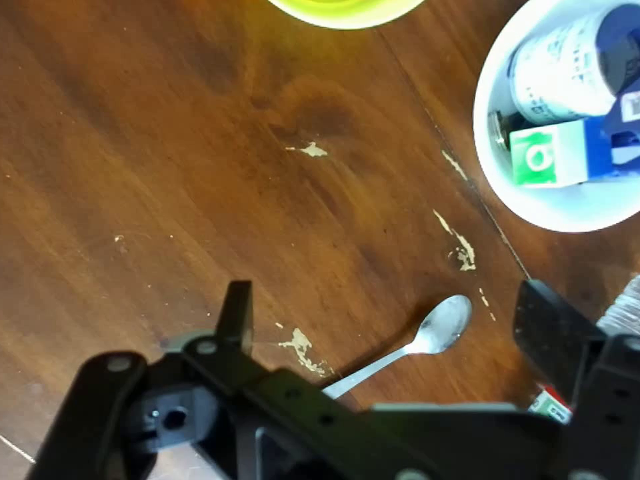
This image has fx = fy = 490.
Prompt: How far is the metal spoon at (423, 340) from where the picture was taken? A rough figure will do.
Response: Approximately 328 mm.

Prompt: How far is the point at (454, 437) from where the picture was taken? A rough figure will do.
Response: Approximately 89 mm.

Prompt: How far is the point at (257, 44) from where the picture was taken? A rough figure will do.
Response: Approximately 271 mm.

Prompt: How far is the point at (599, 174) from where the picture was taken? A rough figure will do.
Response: Approximately 270 mm.

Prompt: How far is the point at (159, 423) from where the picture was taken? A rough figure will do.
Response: Approximately 110 mm.

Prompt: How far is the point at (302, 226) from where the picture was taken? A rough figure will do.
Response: Approximately 298 mm.

